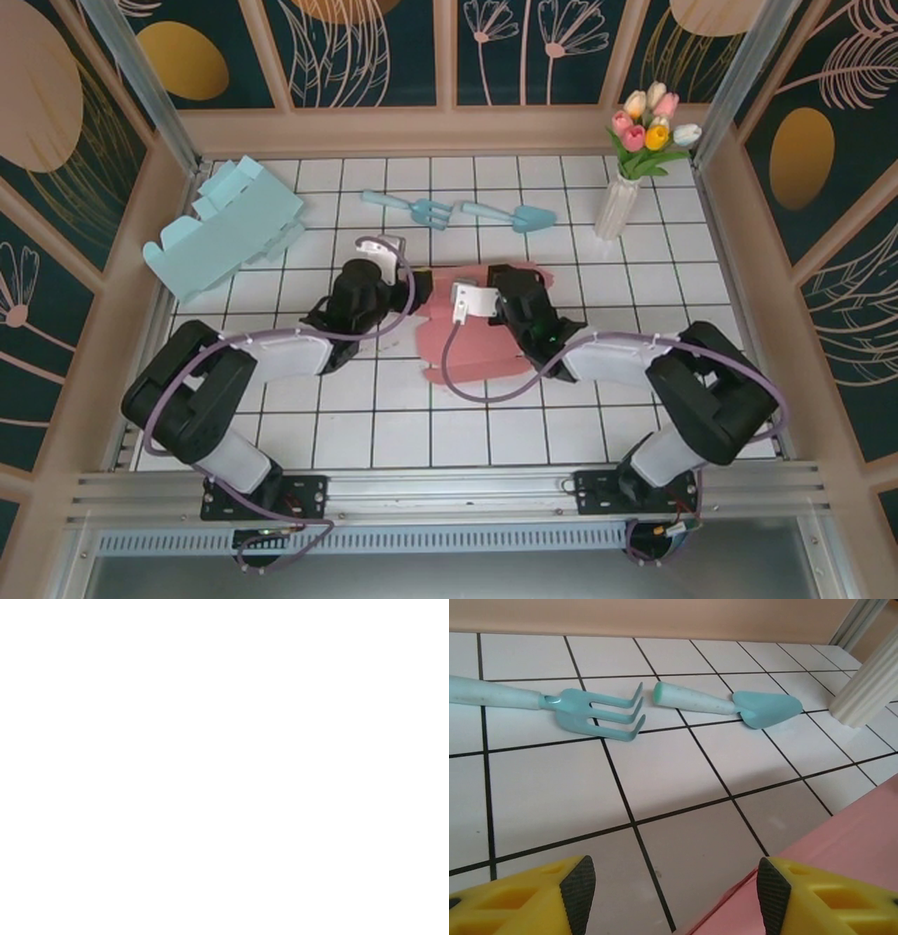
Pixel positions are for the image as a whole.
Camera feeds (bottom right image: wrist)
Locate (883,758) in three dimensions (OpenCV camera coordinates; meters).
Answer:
(0.290, -0.014, 0.377)

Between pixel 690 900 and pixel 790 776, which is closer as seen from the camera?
pixel 690 900

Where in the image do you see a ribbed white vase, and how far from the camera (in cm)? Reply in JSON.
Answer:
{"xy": [870, 691], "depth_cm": 36.8}

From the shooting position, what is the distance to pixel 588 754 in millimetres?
259

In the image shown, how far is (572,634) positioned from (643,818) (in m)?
0.32

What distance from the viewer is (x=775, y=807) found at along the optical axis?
0.27m

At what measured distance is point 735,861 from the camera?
0.23 m

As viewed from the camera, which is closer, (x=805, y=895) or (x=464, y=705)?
(x=805, y=895)

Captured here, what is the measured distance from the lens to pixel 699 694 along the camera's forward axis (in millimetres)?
319

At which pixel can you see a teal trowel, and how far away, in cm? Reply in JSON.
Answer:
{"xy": [744, 707], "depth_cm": 35.7}

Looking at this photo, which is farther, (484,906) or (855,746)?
(855,746)

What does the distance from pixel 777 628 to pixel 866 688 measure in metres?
0.27

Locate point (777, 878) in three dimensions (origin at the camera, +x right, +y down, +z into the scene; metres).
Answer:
(0.030, 0.031, 0.078)

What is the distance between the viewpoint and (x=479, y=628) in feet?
1.15

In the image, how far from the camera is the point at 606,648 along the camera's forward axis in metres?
0.38

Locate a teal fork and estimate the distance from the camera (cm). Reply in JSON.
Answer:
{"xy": [600, 712], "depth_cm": 29.2}

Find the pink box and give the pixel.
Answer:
(849,851)

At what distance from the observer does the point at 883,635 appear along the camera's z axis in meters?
0.59

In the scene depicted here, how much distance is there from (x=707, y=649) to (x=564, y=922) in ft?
1.50

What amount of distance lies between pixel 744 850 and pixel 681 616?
39.8 cm

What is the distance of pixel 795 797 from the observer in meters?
0.29
